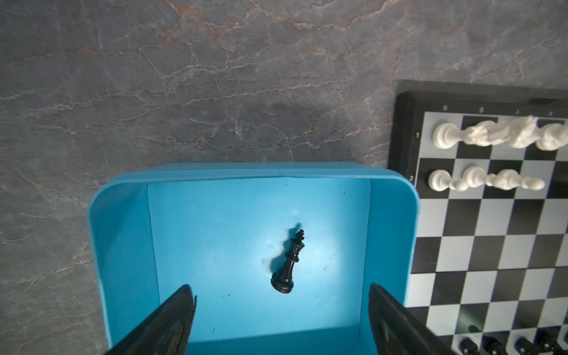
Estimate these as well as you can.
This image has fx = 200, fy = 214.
Would a 0.06 m advance of the gripper push its fingertips past the spot where they're even with the blue tray located at (123,245)? (yes/no)
yes
Along the camera's axes, how far is it from the blue tray located at (123,245) to the toppled black king located at (290,264) in each of left/right, up/down and forward/back? Give it in metres.
right 0.106 m; down 0.027 m; forward 0.041 m
